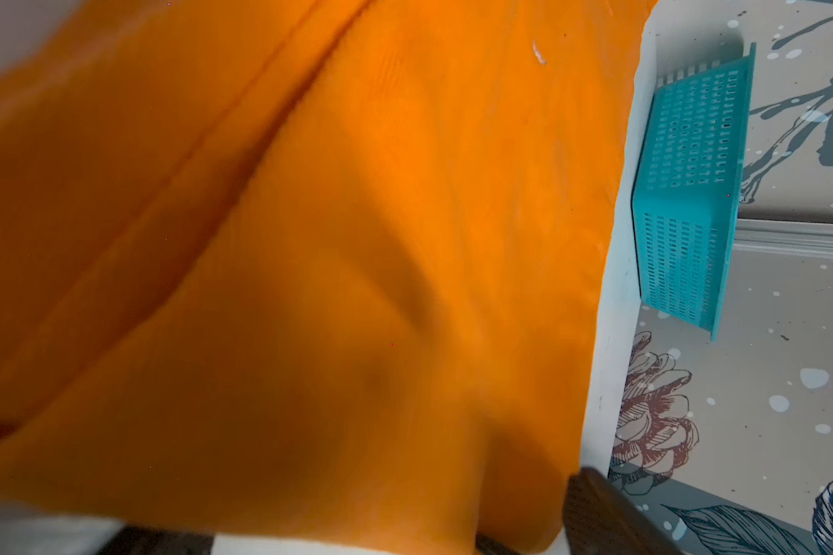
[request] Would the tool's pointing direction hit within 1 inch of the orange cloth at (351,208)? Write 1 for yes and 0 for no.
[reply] 0
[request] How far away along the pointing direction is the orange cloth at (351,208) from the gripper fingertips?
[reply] 2.7 centimeters
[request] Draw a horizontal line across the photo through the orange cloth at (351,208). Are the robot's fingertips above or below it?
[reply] below
